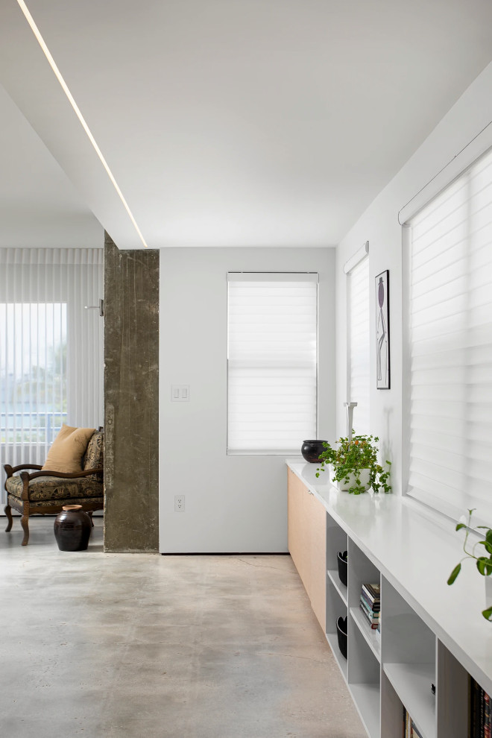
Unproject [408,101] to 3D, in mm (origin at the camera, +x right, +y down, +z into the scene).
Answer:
(637, -1046, 2496)

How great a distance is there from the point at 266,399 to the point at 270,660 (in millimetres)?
2371

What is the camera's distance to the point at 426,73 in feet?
7.43

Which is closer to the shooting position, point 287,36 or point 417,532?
point 287,36

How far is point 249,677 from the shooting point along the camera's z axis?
2.94 meters

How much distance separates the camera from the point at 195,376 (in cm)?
512

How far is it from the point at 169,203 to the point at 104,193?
418mm

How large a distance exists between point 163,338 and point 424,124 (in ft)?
9.54

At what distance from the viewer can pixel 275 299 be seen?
519cm

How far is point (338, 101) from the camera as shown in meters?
2.50

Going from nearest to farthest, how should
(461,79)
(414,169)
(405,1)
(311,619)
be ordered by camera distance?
(405,1)
(461,79)
(414,169)
(311,619)

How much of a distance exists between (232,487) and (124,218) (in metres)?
2.25

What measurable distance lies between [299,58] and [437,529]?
1.84 m

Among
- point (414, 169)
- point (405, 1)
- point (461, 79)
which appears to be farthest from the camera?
point (414, 169)

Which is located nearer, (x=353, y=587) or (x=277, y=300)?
(x=353, y=587)

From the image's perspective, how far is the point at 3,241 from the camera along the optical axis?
636 centimetres

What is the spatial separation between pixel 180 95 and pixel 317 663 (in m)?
2.64

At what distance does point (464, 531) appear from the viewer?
2.43 metres

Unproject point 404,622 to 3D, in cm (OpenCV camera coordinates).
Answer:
(53, 85, 214)

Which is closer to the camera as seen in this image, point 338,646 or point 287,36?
point 287,36

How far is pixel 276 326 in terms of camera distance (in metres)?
5.20

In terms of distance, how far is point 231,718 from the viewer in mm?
2582

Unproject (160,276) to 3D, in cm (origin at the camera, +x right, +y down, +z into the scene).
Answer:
(-69, -75, 513)
